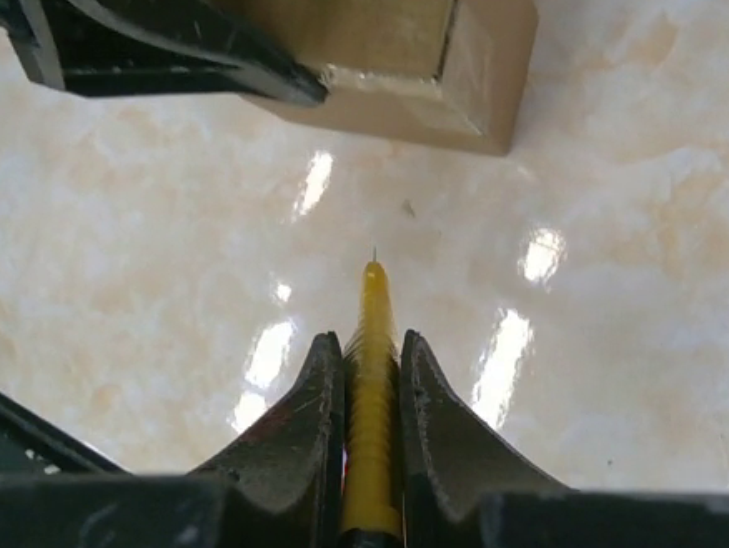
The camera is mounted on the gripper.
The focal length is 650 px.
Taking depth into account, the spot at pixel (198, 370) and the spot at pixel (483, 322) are 14.9 cm apart.
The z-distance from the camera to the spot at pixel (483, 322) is 27.8 cm.
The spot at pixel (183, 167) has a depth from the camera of 34.0 cm.
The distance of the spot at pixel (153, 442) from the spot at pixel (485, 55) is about 25.8 cm.
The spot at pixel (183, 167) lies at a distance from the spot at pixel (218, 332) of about 8.7 cm.
